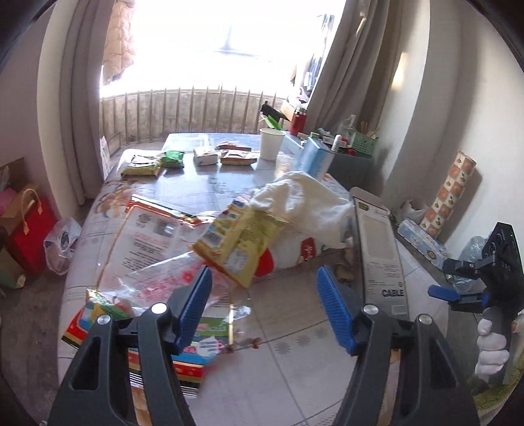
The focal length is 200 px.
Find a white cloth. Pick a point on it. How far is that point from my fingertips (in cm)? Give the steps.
Where the fingertips would meet: at (261, 273), depth: about 13.1 cm
White cloth: at (295, 197), depth: about 25.3 cm
Forward = object depth - fingertip depth = 25.3 - 13.1 = 12.2 cm
Right of the fingertips: about 4.3 cm
Down from the fingertips: about -6.5 cm
Straight-line distance = sqrt(forward^2 + right^2 + down^2) = sqrt(12.2^2 + 4.3^2 + (-6.5)^2) = 14.5 cm
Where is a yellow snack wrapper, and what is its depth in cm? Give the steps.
Location: (233, 243)
Edge pixels: (218, 269), (255, 210)
Size in the image = sqrt((255 - 218)^2 + (269 - 210)^2) = 70 px
Physical size: about 7.9 cm
Depth = focal length * physical size / size in the image = 200 * 7.9 / 70 = 22.6 cm
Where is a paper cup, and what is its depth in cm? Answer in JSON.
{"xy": [271, 138], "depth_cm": 52.4}
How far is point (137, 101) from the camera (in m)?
1.546
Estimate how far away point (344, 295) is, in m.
0.083
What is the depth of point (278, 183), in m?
0.267
